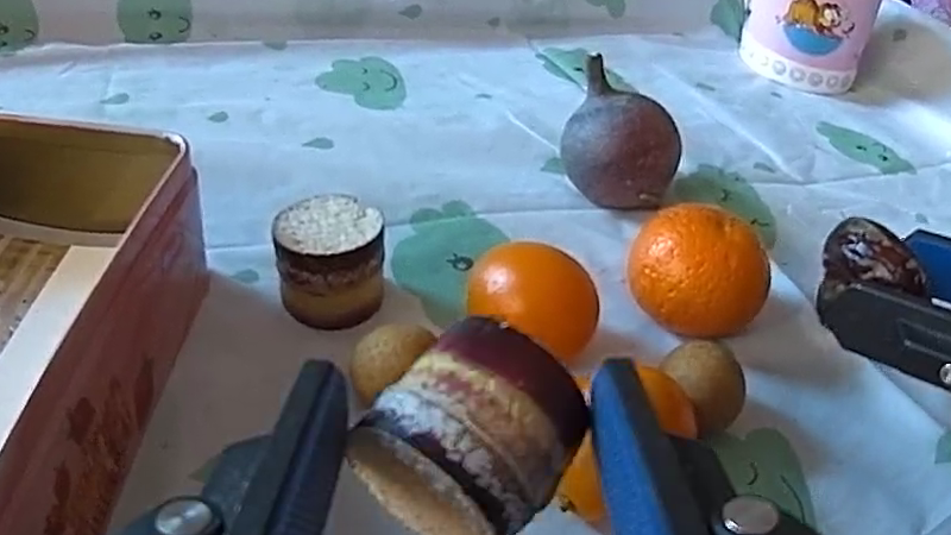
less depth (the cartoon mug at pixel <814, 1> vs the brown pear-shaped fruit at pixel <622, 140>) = brown pear-shaped fruit
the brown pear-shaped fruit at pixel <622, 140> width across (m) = 0.045
